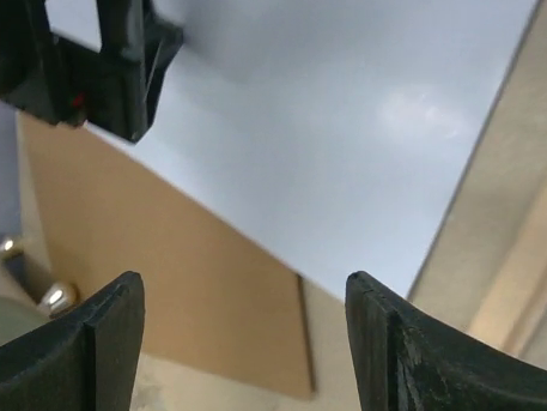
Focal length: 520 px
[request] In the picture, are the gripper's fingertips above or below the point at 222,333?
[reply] Above.
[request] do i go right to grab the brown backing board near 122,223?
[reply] Nope.
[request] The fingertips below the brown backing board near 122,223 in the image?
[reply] Yep.
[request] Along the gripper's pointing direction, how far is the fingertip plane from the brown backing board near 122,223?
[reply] Approximately 17.0 centimetres.
